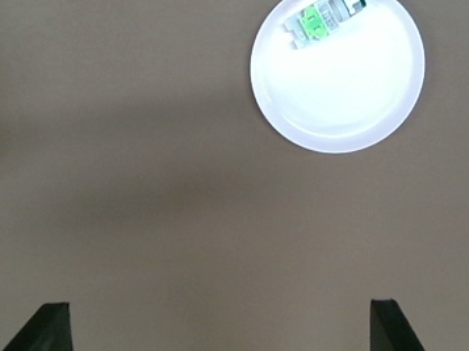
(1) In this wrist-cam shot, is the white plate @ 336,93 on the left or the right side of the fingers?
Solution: Hmm, right.
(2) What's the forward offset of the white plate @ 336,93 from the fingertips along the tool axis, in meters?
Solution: Roughly 0.403 meters.
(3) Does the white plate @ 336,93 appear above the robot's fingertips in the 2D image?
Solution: Yes.
